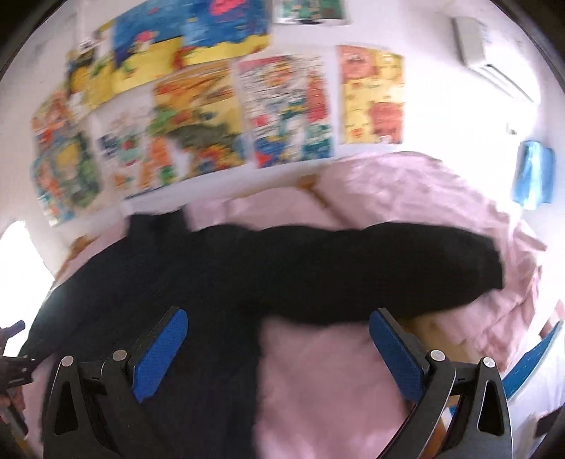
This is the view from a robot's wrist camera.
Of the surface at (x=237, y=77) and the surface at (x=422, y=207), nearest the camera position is the surface at (x=422, y=207).
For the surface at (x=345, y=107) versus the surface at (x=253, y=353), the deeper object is the surface at (x=345, y=107).
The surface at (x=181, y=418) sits 184 millimetres from the camera.
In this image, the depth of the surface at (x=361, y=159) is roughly 565 millimetres.
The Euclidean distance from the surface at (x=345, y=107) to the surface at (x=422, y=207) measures 442 millimetres.
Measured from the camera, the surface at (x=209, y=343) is 324 millimetres away.
